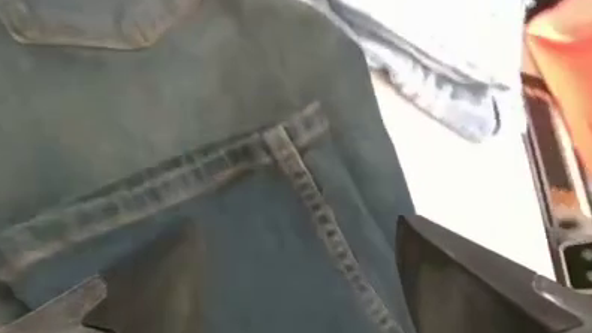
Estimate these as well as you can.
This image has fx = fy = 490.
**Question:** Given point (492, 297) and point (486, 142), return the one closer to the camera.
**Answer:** Point (492, 297)

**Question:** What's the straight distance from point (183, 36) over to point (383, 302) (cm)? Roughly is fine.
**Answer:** 22 cm

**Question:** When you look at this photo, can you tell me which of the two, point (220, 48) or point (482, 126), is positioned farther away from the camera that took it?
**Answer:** Point (482, 126)

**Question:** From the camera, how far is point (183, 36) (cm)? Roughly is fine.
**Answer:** 31 cm

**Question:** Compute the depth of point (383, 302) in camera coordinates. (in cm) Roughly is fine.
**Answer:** 33 cm

